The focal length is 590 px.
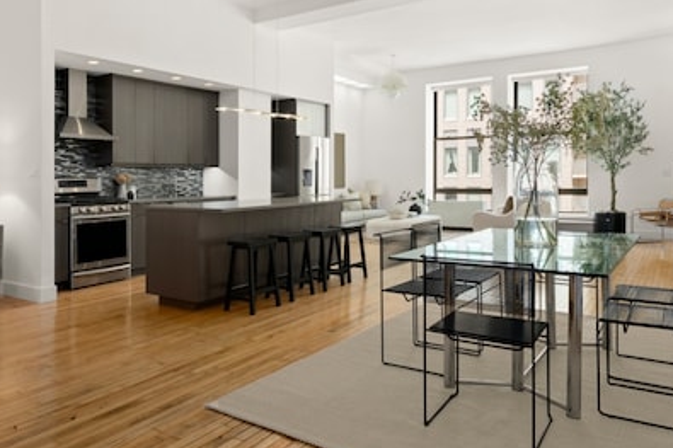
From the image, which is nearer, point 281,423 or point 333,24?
point 281,423

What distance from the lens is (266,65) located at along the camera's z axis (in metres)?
8.09

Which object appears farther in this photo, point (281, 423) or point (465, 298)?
point (465, 298)

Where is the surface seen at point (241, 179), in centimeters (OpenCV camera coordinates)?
(-130, -60, 791)

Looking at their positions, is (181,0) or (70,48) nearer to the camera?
(70,48)

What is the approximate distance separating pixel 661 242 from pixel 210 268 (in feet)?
26.0

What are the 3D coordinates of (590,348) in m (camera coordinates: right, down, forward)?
(1.69, 0.82, 4.30)

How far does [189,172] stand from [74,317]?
3.60 metres

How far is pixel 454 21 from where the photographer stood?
8731 mm

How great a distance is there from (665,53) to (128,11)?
347 inches

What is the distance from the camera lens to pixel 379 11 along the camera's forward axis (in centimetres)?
789

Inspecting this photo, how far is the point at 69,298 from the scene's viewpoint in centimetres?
552

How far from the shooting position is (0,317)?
4770 millimetres

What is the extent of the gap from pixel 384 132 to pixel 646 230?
5302mm

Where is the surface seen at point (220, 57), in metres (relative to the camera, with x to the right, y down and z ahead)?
(-1.48, -2.13, 7.28)

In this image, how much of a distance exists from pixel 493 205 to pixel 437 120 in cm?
223

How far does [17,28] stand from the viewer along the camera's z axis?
5266 mm

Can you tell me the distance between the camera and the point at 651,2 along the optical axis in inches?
322

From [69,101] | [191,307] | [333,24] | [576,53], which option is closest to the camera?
[191,307]

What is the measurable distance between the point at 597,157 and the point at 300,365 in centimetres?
849

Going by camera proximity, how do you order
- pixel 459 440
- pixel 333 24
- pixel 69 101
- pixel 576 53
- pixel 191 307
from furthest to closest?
1. pixel 576 53
2. pixel 333 24
3. pixel 69 101
4. pixel 191 307
5. pixel 459 440

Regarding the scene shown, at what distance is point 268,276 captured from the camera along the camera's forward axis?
583 centimetres

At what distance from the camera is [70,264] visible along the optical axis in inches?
231
